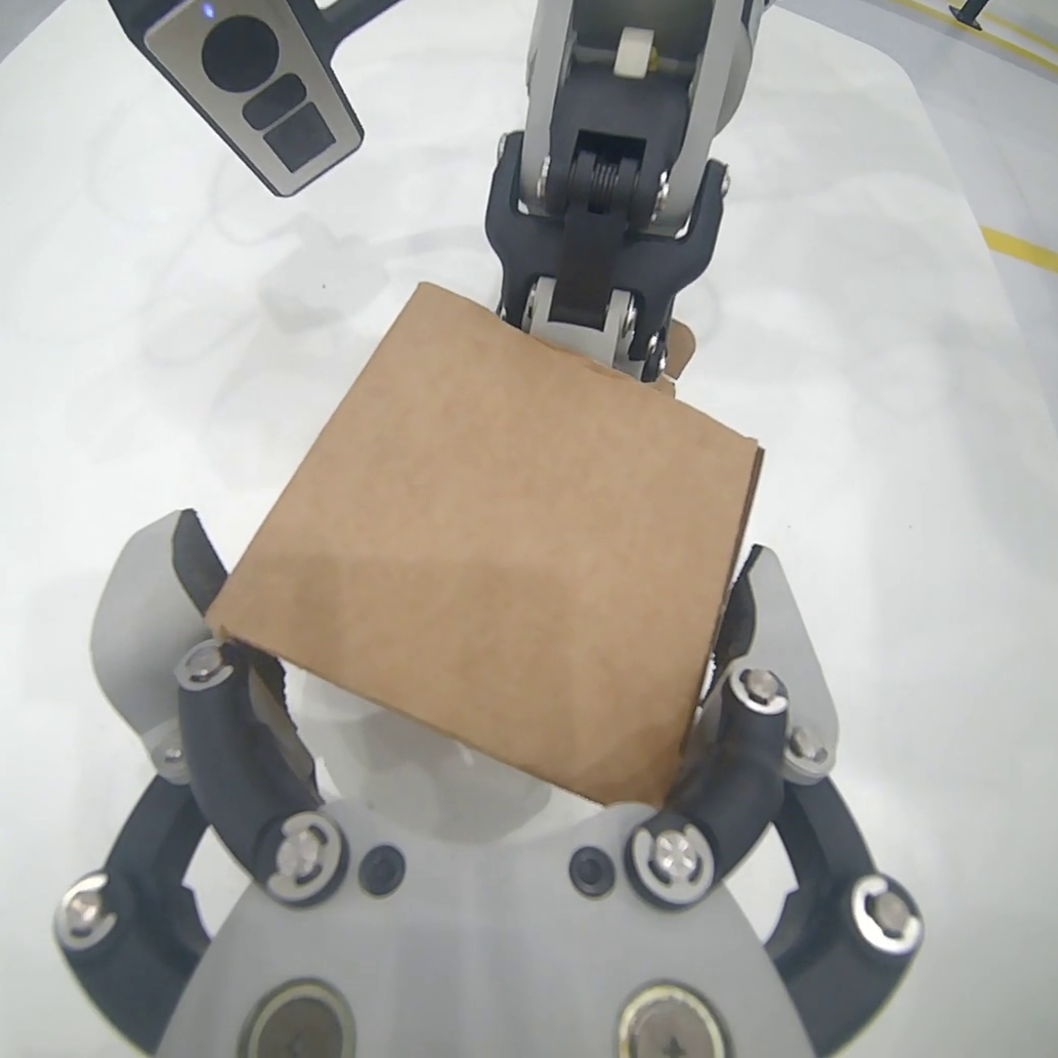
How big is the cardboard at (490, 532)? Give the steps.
Physical size ≈ 8.6 cm
Edge pixels: (309, 451), (713, 633)
Apparent size = √((713 - 309)² + (633 - 451)²) = 443 px
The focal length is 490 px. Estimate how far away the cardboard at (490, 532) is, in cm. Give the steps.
Depth = focal length × physical size / apparent size = 490 × 8.6 / 443 = 9.5 cm
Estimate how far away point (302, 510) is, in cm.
8.9
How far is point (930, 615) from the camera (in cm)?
19.5
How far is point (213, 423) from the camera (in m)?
0.172
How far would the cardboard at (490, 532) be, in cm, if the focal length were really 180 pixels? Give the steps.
Depth = focal length × physical size / apparent size = 180 × 8.6 / 443 = 3.5 cm
